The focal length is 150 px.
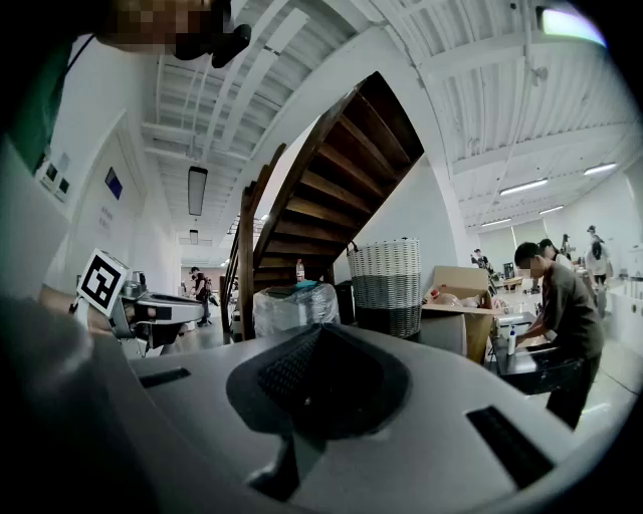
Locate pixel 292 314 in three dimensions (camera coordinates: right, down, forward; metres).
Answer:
(-0.200, 0.437, 1.013)

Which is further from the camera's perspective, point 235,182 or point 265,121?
point 235,182

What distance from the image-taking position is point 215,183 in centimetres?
204.0

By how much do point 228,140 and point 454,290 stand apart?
2527mm

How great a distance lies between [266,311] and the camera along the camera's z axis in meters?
1.114

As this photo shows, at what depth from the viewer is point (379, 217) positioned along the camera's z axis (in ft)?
6.609

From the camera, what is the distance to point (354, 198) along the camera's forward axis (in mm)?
1776

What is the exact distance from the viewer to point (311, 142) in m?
1.060

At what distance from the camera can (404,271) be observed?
57.1 centimetres

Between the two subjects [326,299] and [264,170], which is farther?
[264,170]

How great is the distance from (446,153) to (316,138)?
5.212ft

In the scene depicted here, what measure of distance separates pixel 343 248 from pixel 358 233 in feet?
1.199

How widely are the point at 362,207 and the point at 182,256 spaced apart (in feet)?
20.950

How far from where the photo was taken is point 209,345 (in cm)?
213.0

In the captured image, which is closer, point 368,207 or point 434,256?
point 434,256

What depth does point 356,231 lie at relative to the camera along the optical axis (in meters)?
2.241

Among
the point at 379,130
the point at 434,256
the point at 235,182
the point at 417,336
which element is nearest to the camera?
the point at 417,336

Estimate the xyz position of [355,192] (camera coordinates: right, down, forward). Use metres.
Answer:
(0.413, -0.740, 1.764)

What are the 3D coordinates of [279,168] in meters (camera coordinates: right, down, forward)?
(-0.440, -0.897, 1.462)

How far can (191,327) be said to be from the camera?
2944 mm

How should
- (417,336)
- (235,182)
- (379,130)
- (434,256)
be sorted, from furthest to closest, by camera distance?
(235,182) → (434,256) → (379,130) → (417,336)

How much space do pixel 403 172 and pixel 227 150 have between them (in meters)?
2.080

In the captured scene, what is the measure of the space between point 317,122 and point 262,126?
0.696 meters
